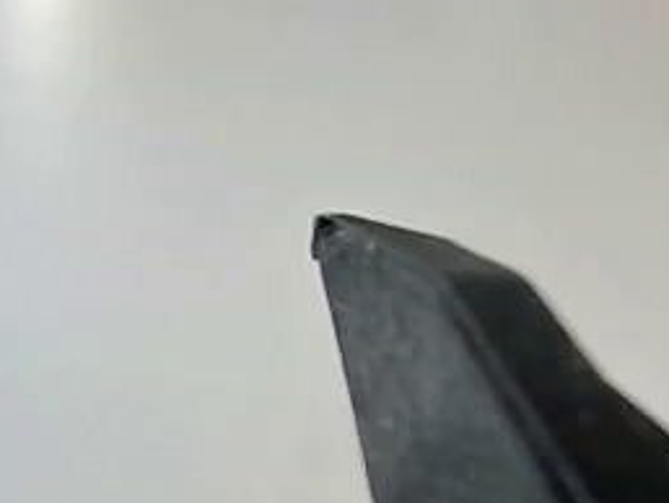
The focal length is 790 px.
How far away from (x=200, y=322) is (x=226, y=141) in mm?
88

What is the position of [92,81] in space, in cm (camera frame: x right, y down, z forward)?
(-8.8, -6.3, 27.8)

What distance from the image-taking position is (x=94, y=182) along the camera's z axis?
0.742 feet

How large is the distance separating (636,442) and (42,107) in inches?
9.31

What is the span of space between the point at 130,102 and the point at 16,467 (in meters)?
0.156

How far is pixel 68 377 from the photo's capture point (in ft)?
0.539

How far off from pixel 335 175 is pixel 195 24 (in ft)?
0.417

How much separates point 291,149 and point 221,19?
0.115 m

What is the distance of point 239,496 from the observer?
0.492 ft

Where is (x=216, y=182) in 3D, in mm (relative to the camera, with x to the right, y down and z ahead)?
(-35, -20, 235)

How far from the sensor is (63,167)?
231 mm

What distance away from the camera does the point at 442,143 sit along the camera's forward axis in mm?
276

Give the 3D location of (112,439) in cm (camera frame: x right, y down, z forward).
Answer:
(-4.3, 3.8, 15.4)

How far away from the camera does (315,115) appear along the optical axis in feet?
0.917

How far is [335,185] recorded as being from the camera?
0.804 ft

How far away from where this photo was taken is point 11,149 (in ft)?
0.772

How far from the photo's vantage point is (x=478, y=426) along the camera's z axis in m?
0.070
